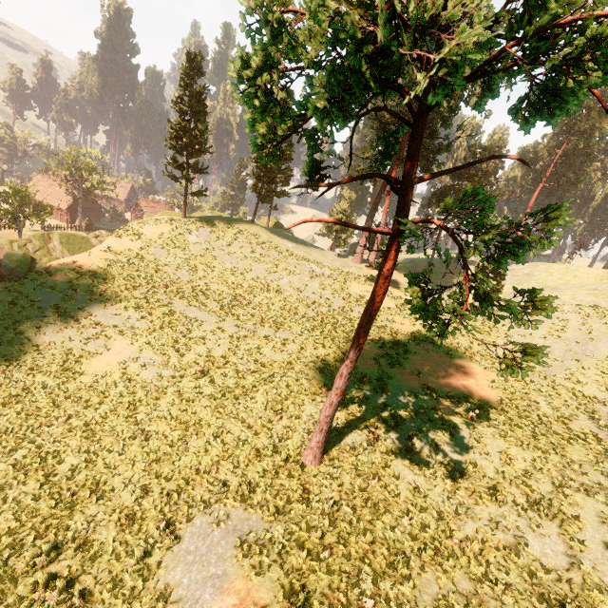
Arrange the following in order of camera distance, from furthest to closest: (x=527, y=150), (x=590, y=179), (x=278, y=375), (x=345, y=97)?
(x=590, y=179)
(x=527, y=150)
(x=278, y=375)
(x=345, y=97)

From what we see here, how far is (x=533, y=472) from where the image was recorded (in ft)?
40.3

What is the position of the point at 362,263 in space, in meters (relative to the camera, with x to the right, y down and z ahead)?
(8.88, -6.14, 46.22)

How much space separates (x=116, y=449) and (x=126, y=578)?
588 cm

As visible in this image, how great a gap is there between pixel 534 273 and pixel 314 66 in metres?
62.7

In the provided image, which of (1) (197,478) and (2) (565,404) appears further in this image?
(2) (565,404)

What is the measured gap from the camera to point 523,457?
1294cm

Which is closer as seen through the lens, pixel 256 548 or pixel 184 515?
pixel 256 548

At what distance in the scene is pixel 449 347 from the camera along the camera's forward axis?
23.1 meters

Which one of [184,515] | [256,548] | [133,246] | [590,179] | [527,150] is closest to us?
[256,548]

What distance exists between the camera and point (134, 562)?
9.21 meters

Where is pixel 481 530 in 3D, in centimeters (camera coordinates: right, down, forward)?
(610, 780, 1047)

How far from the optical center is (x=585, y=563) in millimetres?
9281

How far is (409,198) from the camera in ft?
27.2

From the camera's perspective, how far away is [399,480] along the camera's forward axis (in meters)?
12.5

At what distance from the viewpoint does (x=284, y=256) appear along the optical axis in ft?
122

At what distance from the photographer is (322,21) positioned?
4.74 meters

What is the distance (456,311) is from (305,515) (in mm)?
9024

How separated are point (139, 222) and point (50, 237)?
8.61 metres

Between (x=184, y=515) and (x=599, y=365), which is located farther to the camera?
(x=599, y=365)

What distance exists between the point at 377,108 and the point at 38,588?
640 inches

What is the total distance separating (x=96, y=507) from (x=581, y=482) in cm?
1846

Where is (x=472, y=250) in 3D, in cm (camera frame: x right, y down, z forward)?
(387, -123, 698)
